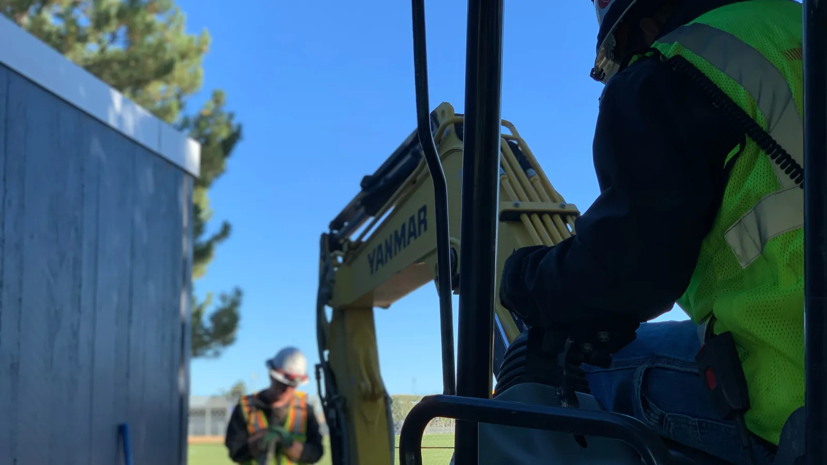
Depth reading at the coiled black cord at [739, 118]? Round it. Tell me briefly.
I'd estimate 1.9 m.
